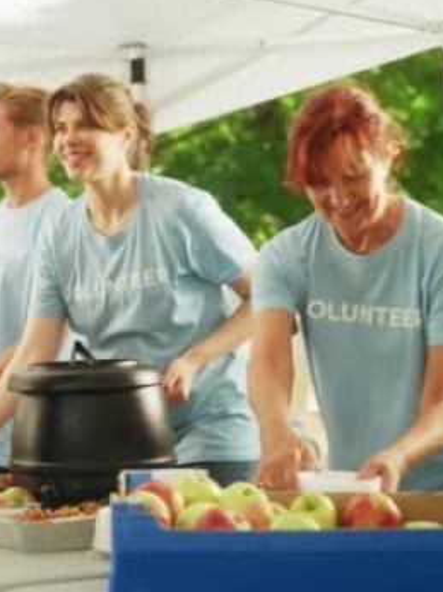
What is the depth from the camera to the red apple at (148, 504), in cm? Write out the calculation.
Edges: (129, 493), (172, 523)
Actual size across the view ≈ 6.2 cm
Size in the image = √((172 - 129)² + (523 - 493)²) = 52 px
Focal length ≈ 1970 px
Depth = focal length × actual size / size in the image = 1970 × 6.2 / 52 = 234.9 cm
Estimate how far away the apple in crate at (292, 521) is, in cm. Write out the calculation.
Edges: (270, 524), (320, 524)
Actual size across the view ≈ 5.7 cm
Size in the image = 320 - 270 = 50 px
Depth = focal length × actual size / size in the image = 1970 × 5.7 / 50 = 224.6 cm
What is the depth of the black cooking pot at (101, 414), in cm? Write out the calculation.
Edges: (80, 342), (80, 503)
Actual size across the view ≈ 25.1 cm
Size in the image = 503 - 342 = 161 px
Depth = focal length × actual size / size in the image = 1970 × 25.1 / 161 = 307.1 cm
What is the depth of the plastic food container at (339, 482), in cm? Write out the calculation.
Edges: (297, 482), (380, 482)
Actual size across the view ≈ 10.8 cm
Size in the image = 380 - 297 = 83 px
Depth = focal length × actual size / size in the image = 1970 × 10.8 / 83 = 256.3 cm
